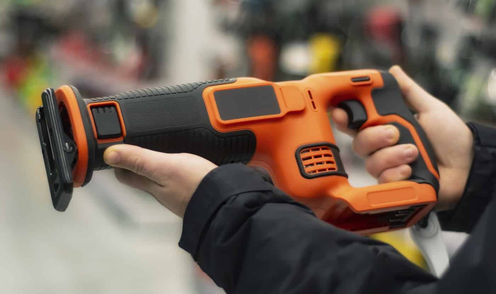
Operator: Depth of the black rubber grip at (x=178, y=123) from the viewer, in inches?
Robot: The z-distance from the camera to the black rubber grip at (x=178, y=123) is 27.2 inches.
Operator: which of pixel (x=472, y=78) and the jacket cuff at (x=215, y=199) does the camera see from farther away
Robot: Comparing pixel (x=472, y=78) with the jacket cuff at (x=215, y=199), the object at greater depth is pixel (x=472, y=78).
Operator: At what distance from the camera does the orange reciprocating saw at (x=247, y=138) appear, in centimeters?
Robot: Looking through the camera, the orange reciprocating saw at (x=247, y=138) is about 72.4 centimeters away.
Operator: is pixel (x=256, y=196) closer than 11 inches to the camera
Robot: no
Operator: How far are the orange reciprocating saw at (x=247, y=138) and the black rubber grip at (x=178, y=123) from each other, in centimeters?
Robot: Taking depth into account, the orange reciprocating saw at (x=247, y=138) and the black rubber grip at (x=178, y=123) are 7.3 centimeters apart.
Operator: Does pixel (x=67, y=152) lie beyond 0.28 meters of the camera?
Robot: yes
